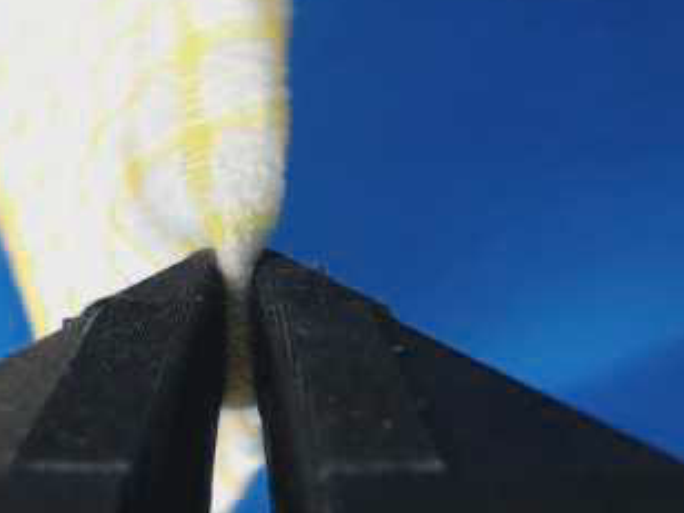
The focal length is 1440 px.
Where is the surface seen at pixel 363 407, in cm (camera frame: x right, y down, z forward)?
(0.1, 1.0, 9.9)

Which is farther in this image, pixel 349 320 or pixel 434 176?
pixel 434 176

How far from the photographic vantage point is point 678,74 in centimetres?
30.1

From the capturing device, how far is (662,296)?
11.53 inches

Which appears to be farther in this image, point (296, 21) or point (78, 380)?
point (296, 21)

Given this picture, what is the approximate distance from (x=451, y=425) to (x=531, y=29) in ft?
0.72

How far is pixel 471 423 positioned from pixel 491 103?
21.2 centimetres

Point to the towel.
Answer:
(116, 18)

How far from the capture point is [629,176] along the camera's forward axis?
29.8 cm

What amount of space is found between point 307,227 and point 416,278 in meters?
0.03

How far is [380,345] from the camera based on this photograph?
0.381ft

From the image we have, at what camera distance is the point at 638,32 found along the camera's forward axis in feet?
1.00

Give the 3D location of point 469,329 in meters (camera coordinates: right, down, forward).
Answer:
(0.026, 0.015, 0.295)

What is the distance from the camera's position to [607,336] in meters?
0.29

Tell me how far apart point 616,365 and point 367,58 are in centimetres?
8.2

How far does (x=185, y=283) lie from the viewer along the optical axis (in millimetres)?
141

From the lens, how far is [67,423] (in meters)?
0.09

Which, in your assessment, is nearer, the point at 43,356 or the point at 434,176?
the point at 43,356
